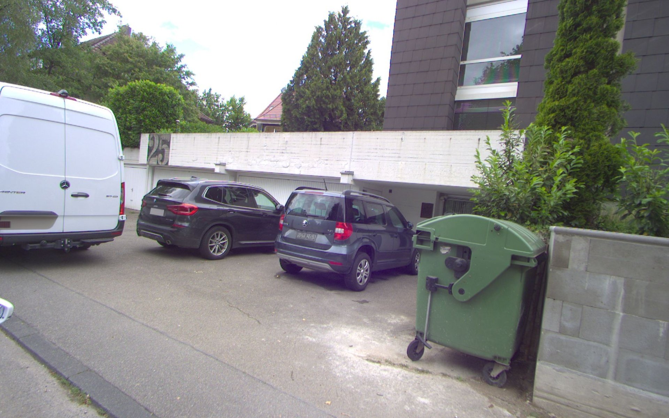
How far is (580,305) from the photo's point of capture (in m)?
2.68

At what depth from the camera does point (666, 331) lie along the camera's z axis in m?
2.40

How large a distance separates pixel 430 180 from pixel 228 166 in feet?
24.5

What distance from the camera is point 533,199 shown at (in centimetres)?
406

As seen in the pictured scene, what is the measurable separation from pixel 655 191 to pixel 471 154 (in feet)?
15.9

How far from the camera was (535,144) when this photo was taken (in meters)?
4.62

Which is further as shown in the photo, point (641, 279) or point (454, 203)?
point (454, 203)

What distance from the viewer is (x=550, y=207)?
399cm

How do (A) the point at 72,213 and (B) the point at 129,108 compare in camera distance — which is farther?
(B) the point at 129,108

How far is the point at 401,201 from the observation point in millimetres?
11519

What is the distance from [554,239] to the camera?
3.16 m

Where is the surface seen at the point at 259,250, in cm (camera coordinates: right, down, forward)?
(-205, 85, 923)

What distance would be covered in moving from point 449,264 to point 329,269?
2780 millimetres

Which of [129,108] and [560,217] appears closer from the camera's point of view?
[560,217]

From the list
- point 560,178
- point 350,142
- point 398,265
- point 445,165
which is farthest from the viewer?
point 350,142

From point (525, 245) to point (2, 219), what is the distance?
6.45 meters

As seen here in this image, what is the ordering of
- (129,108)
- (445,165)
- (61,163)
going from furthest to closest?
(129,108)
(445,165)
(61,163)

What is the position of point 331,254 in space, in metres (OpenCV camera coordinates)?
(-0.08, 0.57, 5.59)

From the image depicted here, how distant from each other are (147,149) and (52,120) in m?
11.1

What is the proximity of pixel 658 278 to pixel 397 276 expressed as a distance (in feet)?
17.7

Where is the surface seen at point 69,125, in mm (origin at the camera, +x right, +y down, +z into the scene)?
(-4132, -1379, 5331)

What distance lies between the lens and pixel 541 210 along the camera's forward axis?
4.12m

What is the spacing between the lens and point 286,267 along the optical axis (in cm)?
662
